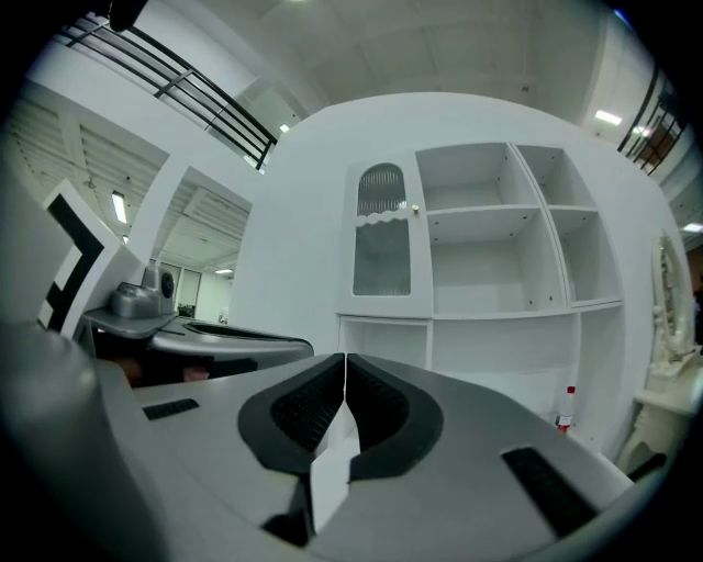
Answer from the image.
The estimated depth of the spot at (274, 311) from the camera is 1.029 m.
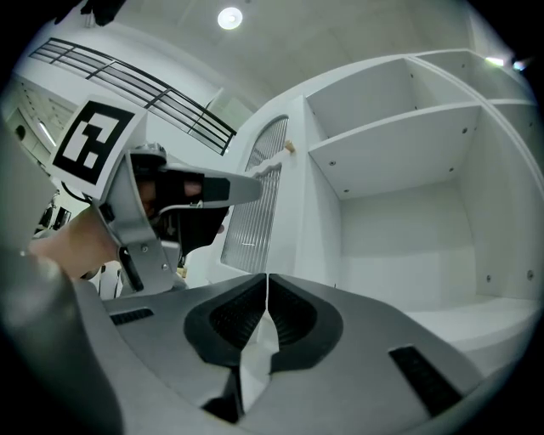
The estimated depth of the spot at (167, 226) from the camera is 0.099 m.
